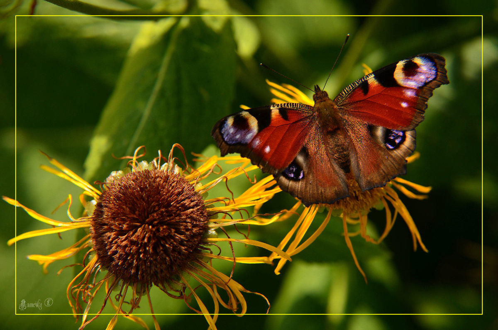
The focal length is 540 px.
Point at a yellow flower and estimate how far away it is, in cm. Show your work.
Pixel: (344, 206)
Endpoints: (267, 81), (426, 250)
Size in pixels = √((426 − 267)² + (250 − 81)²) = 232 px
True size ≈ 5.6 cm
Distance = focal length × true size ÷ size in pixels = 540 × 5.6 ÷ 232 = 13.0 cm
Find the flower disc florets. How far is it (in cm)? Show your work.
Pixel: (148, 226)
Endpoints: (105, 267), (190, 184)
Size in pixels = √((190 − 105)² + (267 − 184)²) = 119 px
True size ≈ 2.6 cm
Distance = focal length × true size ÷ size in pixels = 540 × 2.6 ÷ 119 = 11.8 cm
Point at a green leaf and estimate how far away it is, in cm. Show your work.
Pixel: (166, 91)
Endpoints: (91, 178), (228, 21)
Size in pixels = √((228 − 91)² + (178 − 21)²) = 208 px
True size ≈ 5.5 cm
Distance = focal length × true size ÷ size in pixels = 540 × 5.5 ÷ 208 = 14.3 cm
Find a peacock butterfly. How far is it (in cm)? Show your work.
Pixel: (338, 133)
Endpoints: (223, 154), (448, 82)
Size in pixels = √((448 − 223)² + (154 − 82)²) = 236 px
True size ≈ 5.3 cm
Distance = focal length × true size ÷ size in pixels = 540 × 5.3 ÷ 236 = 12.1 cm
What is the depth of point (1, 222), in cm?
17.9
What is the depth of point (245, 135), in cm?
11.7
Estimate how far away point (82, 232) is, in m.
0.130
